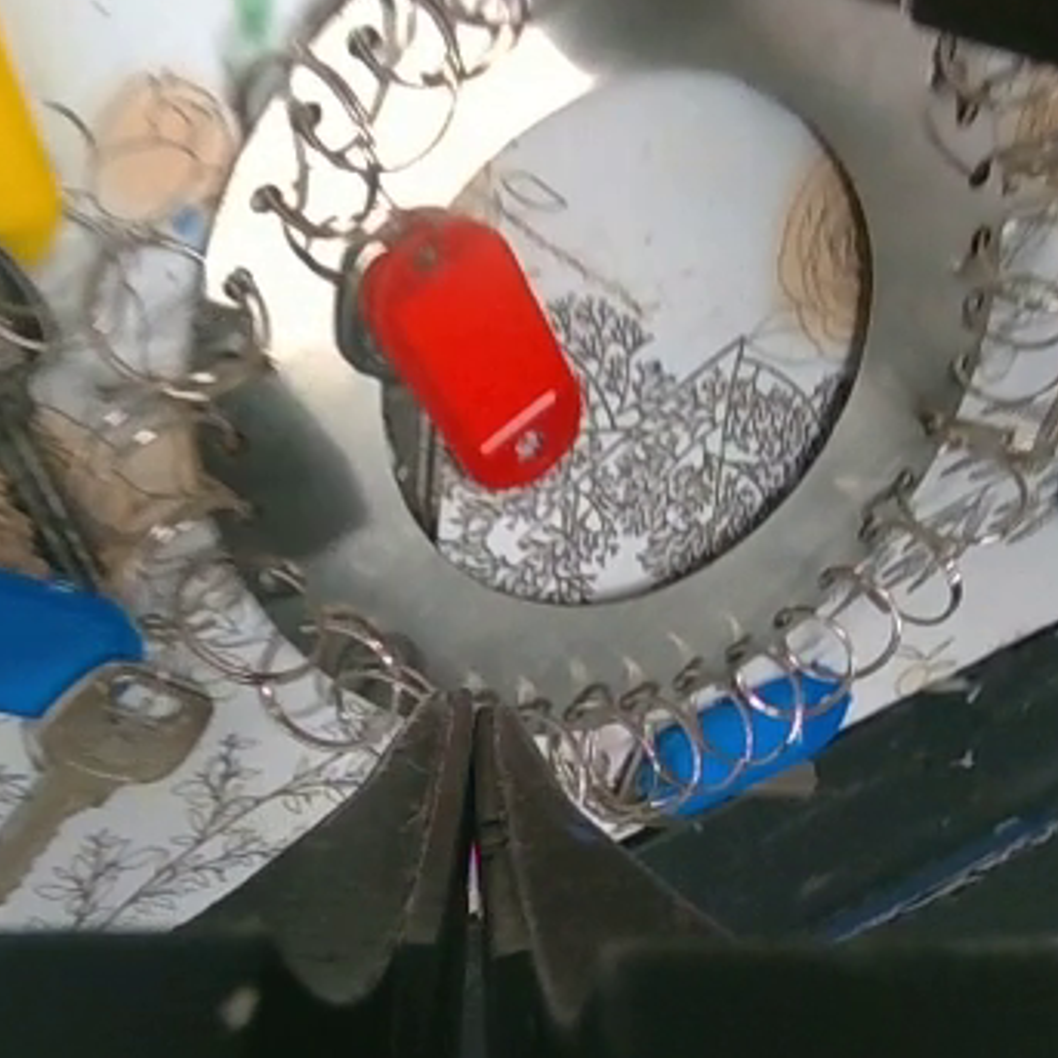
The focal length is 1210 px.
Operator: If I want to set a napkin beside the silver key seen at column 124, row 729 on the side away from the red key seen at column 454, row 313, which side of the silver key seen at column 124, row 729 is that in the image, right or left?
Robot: left
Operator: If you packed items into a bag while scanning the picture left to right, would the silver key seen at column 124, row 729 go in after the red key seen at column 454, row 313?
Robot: no
